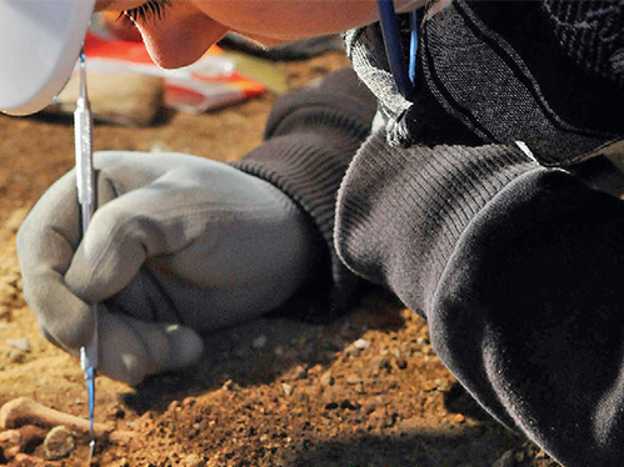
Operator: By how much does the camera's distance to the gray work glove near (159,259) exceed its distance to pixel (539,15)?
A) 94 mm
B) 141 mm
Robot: B)
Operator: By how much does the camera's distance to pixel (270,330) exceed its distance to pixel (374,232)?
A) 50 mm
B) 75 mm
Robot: B)
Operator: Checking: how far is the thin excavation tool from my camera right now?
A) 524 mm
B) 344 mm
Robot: A)
